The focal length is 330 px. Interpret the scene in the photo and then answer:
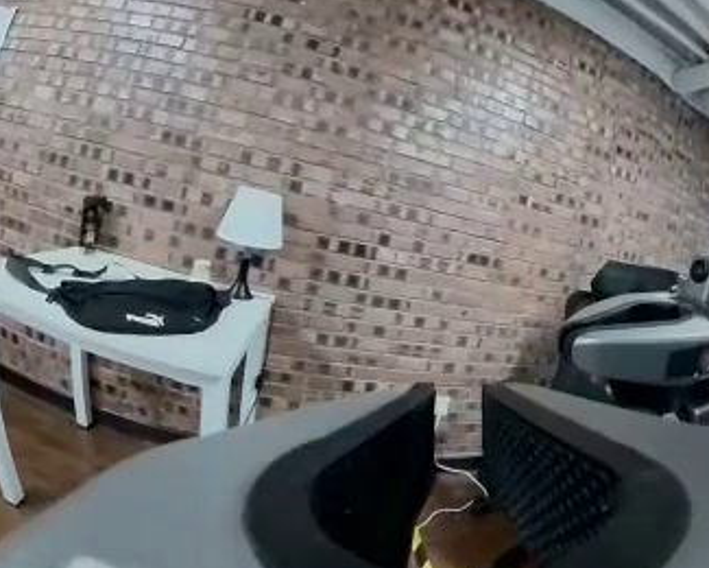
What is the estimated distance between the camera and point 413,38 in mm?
1085

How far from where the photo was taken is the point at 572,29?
107.3cm

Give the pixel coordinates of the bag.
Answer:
(138, 311)

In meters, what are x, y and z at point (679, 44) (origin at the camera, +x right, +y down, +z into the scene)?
(1.822, -1.378, 0.977)

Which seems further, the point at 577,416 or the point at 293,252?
the point at 293,252

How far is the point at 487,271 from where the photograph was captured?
1.307 meters

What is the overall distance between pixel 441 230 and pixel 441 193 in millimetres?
150

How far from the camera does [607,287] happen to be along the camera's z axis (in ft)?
3.247

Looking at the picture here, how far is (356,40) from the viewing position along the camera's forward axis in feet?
3.554

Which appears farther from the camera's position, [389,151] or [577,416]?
[389,151]

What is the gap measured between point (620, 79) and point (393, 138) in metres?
1.323

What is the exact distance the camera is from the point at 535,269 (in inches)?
51.92

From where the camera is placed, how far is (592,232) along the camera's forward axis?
1.302 metres

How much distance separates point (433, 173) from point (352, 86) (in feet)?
1.517

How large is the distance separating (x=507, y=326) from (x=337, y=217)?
34.36 inches

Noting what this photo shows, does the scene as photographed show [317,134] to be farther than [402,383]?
No

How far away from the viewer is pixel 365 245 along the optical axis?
125.5 cm

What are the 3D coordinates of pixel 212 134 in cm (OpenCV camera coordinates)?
(-54.1, -52.0, 114.2)
